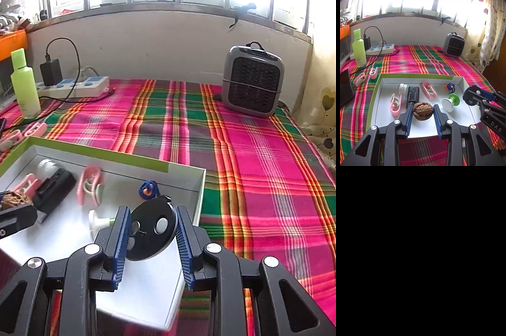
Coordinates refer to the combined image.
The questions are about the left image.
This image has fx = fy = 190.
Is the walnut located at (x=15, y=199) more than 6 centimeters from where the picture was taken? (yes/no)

yes

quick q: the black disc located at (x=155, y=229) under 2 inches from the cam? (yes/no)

no

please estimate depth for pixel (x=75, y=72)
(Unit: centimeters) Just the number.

52.6

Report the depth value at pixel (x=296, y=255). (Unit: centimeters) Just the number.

15.4

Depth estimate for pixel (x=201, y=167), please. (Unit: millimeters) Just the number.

242

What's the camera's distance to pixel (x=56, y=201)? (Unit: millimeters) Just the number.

180

